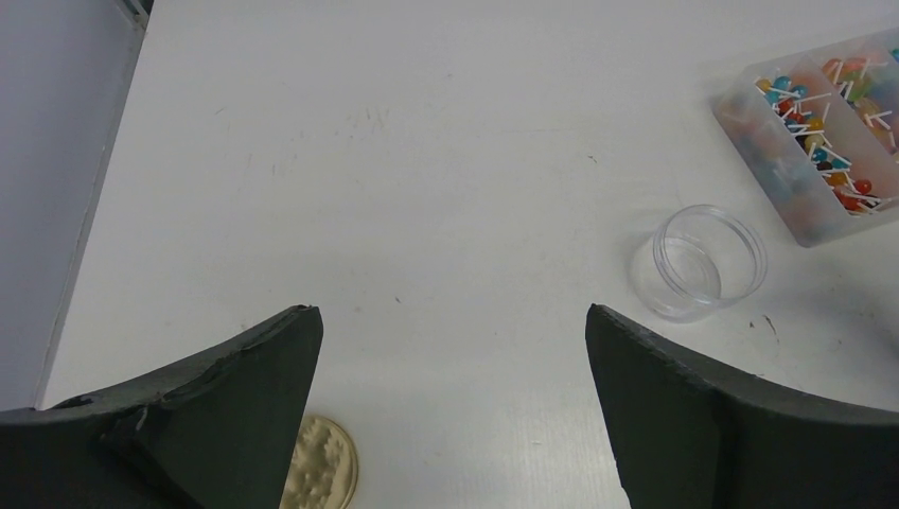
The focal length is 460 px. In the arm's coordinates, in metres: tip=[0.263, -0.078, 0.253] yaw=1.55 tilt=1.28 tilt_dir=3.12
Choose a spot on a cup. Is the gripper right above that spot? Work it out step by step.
Cup: pixel (701, 262)
Where the gripper would land: (452, 399)
Gap right in the image: about 0.224 m
Gap up in the image: about 0.120 m
Image right, in the arm's axes = (cos(yaw), sin(yaw)) = (cos(1.55), sin(1.55)) = (0.021, 1.000)
Image up, in the arm's axes = (-sin(yaw), cos(yaw)) = (-1.000, 0.021)
Move = gap right * image right + gap up * image up = 0.224 * (0.021, 1.000) + 0.120 * (-1.000, 0.021) = (-0.115, 0.227) m
Goal = tip + move = (0.263, -0.078) + (-0.115, 0.227) = (0.148, 0.149) m
Distance to move = sqrt((-0.115)^2 + 0.227^2) = 0.254 m
Lined up (within 0.02 m)? 0.254 >= 0.02, so no
